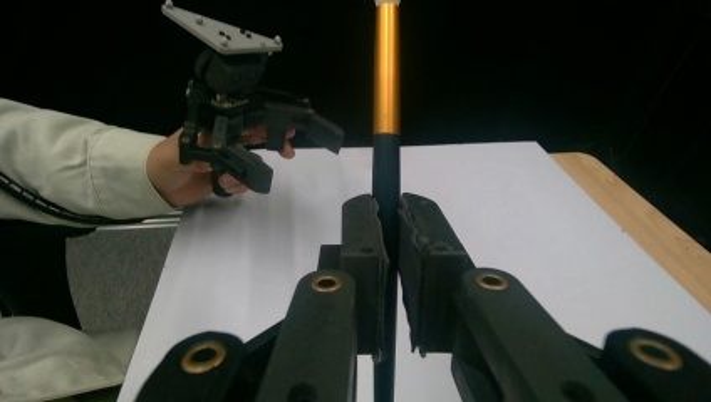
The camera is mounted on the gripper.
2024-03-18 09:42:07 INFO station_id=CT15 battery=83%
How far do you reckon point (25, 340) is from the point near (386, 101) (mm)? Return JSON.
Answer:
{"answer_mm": 382}
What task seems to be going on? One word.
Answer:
Grasping
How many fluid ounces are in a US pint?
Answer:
There are 16 US fluid ounces in a US pint.
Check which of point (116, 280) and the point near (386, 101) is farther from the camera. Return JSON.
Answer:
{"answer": "point (116, 280)"}
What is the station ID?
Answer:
The station ID is CT15.
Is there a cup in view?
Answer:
No, there is no cup in view.
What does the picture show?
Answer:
A black gripper holds an upright black and gold stick over a white surface, while a person's hand holds another black gripper device to the left.
